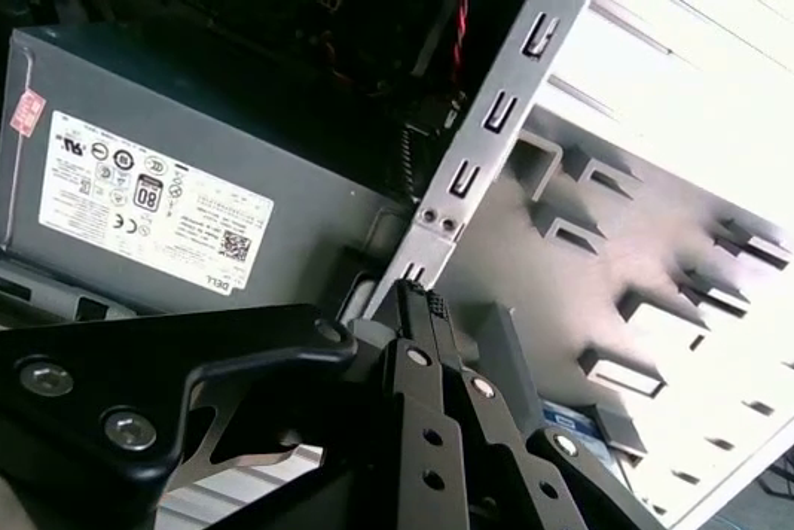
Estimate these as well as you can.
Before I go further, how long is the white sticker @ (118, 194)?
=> 0.077 m.
